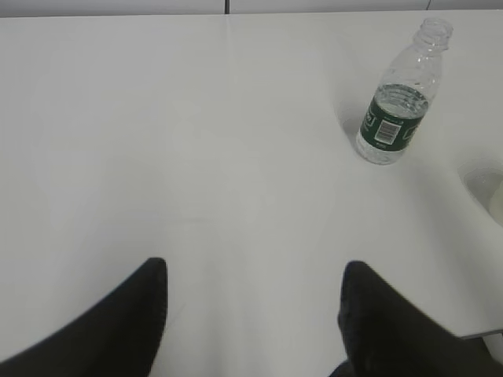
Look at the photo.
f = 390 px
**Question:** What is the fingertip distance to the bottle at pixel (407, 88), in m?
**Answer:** I'd put it at 0.346 m.

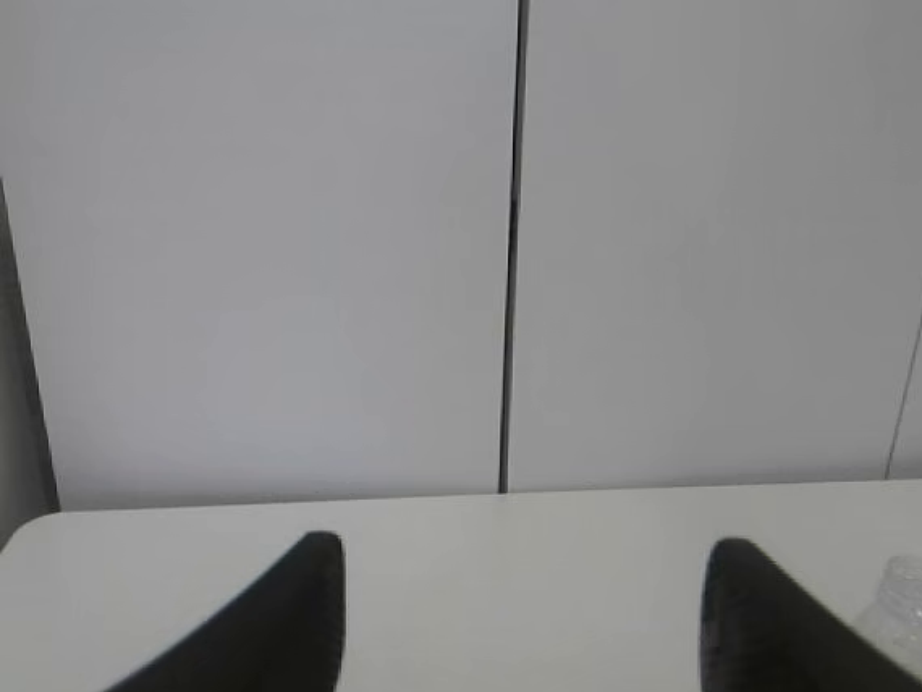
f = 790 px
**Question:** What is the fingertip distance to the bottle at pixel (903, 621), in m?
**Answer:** I'd put it at 0.341 m.

